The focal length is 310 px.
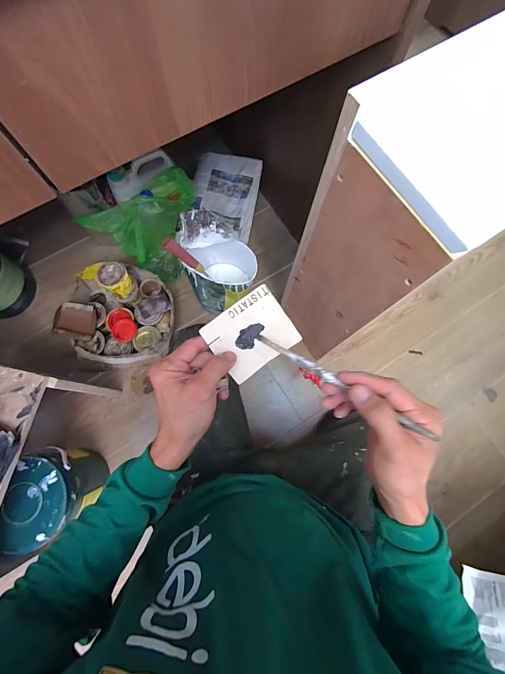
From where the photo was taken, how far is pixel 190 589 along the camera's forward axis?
31.0cm

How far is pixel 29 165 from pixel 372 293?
0.41 metres

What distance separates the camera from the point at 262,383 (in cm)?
82.9

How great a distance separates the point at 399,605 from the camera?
0.31 meters

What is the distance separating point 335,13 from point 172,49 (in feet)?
0.59

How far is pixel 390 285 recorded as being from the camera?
0.40 metres

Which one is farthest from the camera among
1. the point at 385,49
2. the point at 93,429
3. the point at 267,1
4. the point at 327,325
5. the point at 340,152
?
the point at 93,429

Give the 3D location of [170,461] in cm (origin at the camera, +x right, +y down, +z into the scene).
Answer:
(-8.1, 12.2, 30.3)

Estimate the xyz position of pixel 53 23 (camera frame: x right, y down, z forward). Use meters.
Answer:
(-0.133, -0.210, 0.207)

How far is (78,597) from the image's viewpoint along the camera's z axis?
30.7 cm

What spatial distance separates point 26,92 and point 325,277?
43.3 centimetres

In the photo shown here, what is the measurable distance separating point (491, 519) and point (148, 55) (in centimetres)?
107.1

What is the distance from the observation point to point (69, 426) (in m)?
0.78

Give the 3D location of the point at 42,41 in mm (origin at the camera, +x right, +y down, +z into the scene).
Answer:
(-144, -202, 212)

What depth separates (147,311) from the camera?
2.562ft

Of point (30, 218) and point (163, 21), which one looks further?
point (30, 218)

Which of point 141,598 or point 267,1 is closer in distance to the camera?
point 267,1

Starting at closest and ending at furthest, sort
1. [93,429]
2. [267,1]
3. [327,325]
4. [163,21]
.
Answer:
[163,21] → [267,1] → [327,325] → [93,429]

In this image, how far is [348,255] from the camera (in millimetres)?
445

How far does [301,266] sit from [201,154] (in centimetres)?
49.2

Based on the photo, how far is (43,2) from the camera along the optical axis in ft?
0.64

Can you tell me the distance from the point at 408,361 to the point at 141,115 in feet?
2.67

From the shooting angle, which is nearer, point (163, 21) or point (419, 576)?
point (163, 21)
